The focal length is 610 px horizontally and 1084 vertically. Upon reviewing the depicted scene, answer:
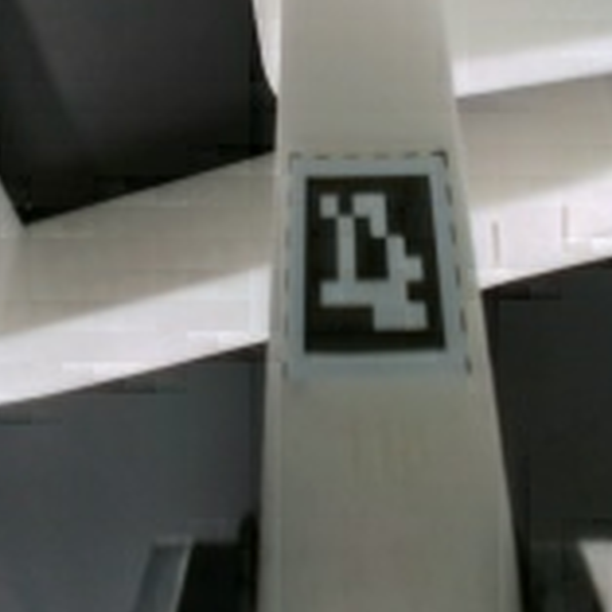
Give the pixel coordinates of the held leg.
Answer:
[376, 419]

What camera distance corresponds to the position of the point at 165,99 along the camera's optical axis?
20.1cm

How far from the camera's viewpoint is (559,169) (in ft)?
0.57

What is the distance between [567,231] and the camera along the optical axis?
0.18 metres

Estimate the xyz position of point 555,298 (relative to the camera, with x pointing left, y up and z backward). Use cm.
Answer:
(-9.7, 0.2, -23.5)

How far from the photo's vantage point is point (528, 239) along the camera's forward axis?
180 millimetres

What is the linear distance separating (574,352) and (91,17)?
0.641ft

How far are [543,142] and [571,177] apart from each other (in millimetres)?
10

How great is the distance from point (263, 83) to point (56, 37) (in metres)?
0.06

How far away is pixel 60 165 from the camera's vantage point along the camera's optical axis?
8.48 inches

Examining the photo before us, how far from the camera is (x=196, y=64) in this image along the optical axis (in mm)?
194

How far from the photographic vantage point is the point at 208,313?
0.20 metres

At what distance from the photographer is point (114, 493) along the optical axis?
0.31 meters

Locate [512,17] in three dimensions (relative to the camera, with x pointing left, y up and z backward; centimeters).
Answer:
(-5.8, 4.5, -16.8)

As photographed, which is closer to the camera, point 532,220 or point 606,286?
point 532,220

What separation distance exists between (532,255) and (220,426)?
5.94 inches

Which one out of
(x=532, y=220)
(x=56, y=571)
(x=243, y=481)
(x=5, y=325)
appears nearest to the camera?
(x=532, y=220)

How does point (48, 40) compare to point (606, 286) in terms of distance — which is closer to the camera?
point (48, 40)
